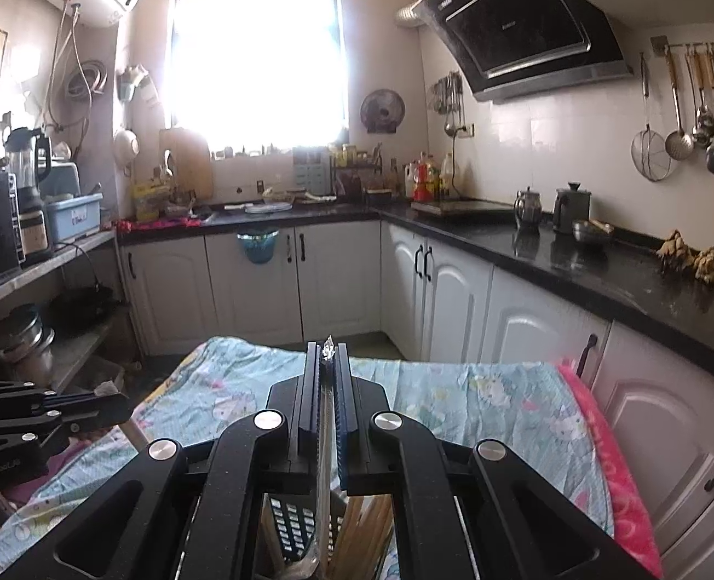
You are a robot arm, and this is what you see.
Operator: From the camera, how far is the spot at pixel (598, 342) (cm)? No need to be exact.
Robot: Maybe 52 centimeters.
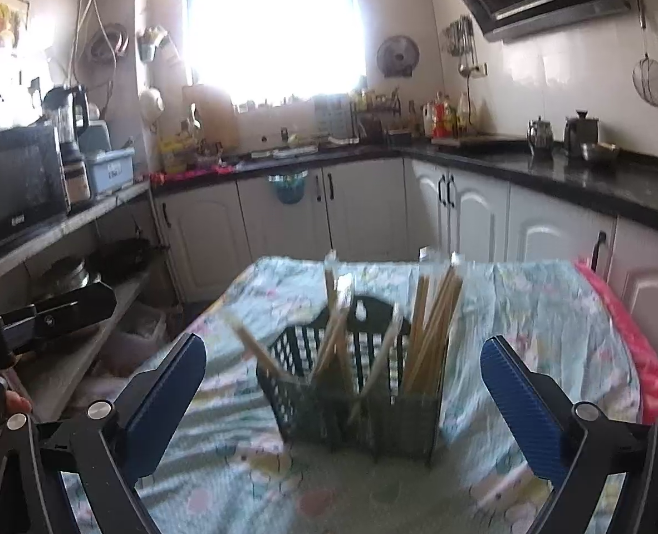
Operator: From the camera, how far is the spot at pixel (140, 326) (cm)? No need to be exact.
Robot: Maybe 119 centimeters.
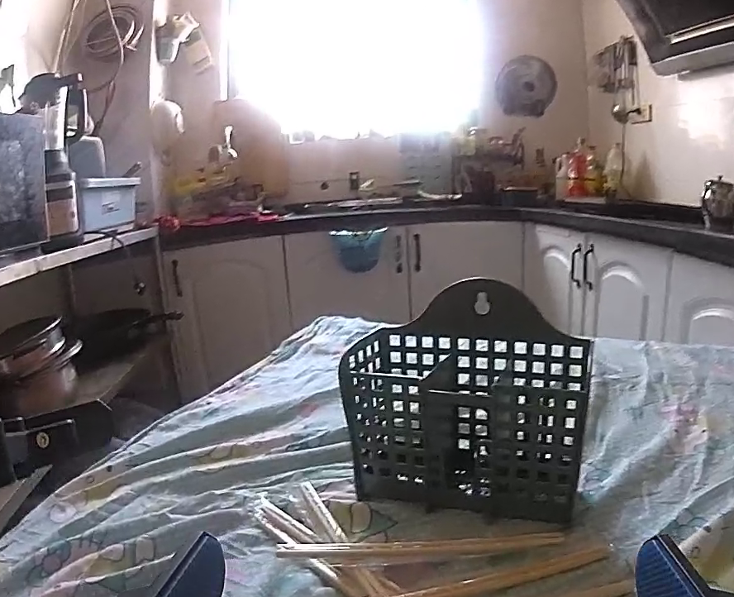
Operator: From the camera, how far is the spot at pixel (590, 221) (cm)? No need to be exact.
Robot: Maybe 122 centimeters.
